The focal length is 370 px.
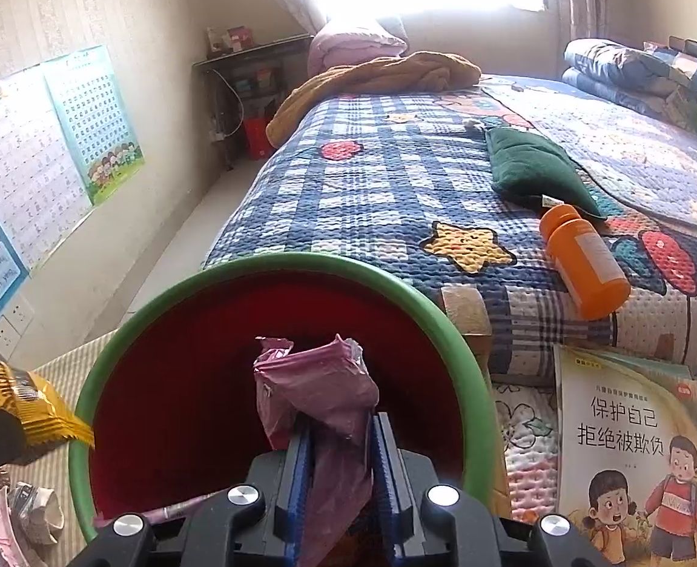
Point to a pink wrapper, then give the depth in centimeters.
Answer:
[321,405], 10.6 centimeters

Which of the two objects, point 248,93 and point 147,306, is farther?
point 248,93

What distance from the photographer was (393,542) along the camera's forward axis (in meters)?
0.063

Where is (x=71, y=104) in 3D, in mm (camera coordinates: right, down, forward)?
(-933, -663, 911)

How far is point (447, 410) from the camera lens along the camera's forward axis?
18.4 cm

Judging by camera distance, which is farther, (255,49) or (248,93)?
(248,93)

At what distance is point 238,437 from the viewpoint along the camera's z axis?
0.298 meters

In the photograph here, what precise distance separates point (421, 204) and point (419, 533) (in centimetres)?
41.9

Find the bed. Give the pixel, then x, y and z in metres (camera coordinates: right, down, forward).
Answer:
(397, 193), at (0.064, -0.119, 0.475)

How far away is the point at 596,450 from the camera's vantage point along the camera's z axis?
0.773 ft

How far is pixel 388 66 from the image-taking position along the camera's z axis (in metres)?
1.114

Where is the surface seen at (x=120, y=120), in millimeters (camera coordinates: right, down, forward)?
(-902, -698, 1205)

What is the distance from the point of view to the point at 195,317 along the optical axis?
25.0 centimetres

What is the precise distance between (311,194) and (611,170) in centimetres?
57.2

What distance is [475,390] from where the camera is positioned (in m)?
0.157

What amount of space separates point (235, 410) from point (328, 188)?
0.334 m

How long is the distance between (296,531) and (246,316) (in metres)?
0.215

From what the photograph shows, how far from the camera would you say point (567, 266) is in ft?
1.034

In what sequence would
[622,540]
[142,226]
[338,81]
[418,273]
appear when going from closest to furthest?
[622,540] < [418,273] < [338,81] < [142,226]
